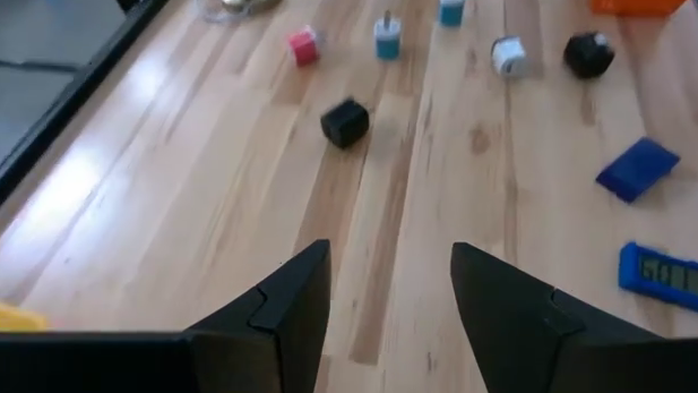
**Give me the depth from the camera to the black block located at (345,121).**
35.3cm

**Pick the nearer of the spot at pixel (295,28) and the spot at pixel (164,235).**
The spot at pixel (164,235)

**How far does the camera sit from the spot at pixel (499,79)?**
40.6cm

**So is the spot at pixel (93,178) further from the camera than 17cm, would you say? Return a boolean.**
True

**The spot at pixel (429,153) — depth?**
36.1cm

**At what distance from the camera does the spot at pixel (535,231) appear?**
30.5cm

